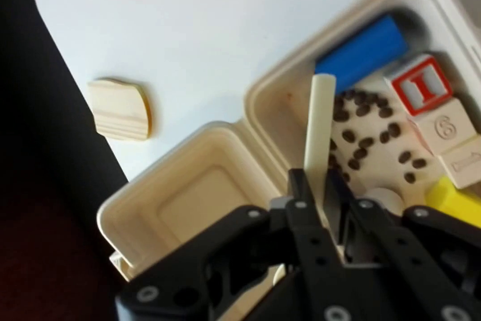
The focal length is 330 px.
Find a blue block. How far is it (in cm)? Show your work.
Pixel: (360, 54)
Edges: (349, 37), (371, 73)
Apparent size = √((371 − 349)² + (73 − 37)²) = 42 px
Physical size ≈ 2.9 cm
Distance = focal length × physical size / apparent size = 330 × 2.9 / 42 = 22.8 cm
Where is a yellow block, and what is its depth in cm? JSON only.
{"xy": [478, 209], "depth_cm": 24.6}
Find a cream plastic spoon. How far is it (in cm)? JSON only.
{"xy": [321, 114], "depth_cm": 16.1}
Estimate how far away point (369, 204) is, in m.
0.128
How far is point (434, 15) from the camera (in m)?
0.200
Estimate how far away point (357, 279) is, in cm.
9.0
